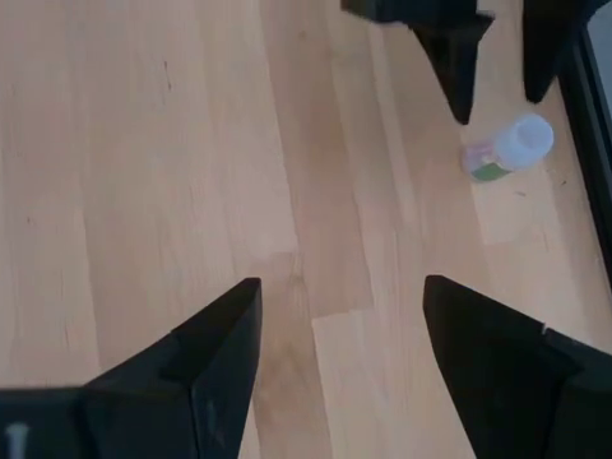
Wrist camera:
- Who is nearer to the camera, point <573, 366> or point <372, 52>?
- Point <573, 366> is closer to the camera.
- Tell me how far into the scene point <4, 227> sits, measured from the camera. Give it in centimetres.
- Its depth is about 27.3 cm.
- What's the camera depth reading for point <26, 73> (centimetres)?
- Looks like 28.8 cm.
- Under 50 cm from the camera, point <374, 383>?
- Yes.
